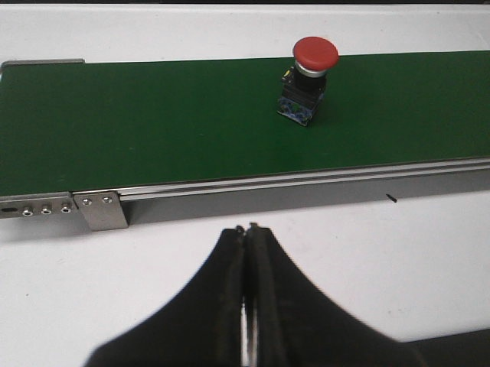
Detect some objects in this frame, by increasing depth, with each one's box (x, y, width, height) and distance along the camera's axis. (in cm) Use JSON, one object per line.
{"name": "red push button switch", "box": [293, 37, 46, 35], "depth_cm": 30.5}
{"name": "green board with metal frame", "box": [0, 51, 490, 165], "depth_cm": 34.3}

